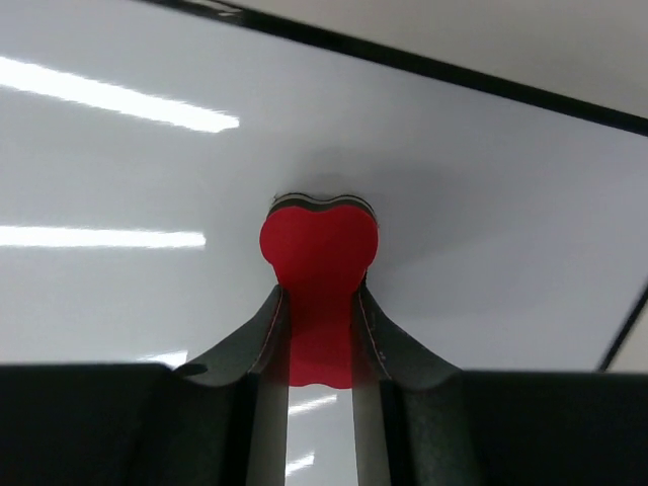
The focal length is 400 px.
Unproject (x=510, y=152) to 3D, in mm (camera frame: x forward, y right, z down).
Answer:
(162, 77, -40)

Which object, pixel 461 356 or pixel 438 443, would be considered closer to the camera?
pixel 438 443

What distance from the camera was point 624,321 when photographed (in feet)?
0.60

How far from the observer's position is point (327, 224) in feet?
0.42

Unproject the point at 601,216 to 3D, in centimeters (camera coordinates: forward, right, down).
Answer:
(17.7, 12.5, -1.5)

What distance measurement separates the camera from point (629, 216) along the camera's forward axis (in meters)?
0.17

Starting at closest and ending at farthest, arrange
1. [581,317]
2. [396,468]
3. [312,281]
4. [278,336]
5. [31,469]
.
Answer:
[31,469]
[396,468]
[278,336]
[312,281]
[581,317]

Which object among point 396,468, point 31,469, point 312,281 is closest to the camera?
point 31,469

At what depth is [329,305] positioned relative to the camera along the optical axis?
137 mm

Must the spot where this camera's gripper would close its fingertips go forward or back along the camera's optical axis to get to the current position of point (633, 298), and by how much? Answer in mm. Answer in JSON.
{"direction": "forward", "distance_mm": 31}

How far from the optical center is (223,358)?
0.264 feet

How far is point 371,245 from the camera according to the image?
0.13 m

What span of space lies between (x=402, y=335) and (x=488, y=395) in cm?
6.3

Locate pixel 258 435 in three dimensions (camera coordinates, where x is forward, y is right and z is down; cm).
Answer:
(7.1, -1.2, 3.4)

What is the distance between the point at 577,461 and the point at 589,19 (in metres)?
0.17

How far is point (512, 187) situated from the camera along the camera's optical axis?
170 mm

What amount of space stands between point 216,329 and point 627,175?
0.628ft

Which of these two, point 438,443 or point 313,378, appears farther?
point 313,378

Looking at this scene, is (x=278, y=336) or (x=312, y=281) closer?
(x=278, y=336)

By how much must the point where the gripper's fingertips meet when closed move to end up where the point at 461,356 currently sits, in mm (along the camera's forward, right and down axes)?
(53, 71, 38)

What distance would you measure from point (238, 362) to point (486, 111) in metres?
0.13

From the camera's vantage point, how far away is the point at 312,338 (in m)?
0.14

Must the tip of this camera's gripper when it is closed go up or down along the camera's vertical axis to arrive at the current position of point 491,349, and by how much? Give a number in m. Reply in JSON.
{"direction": "down", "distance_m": 0.035}

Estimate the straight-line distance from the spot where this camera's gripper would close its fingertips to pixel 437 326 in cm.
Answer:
7.7

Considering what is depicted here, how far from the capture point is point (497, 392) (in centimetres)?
3.2

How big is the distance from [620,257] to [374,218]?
129mm

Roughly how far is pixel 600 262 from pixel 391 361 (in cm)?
15.7
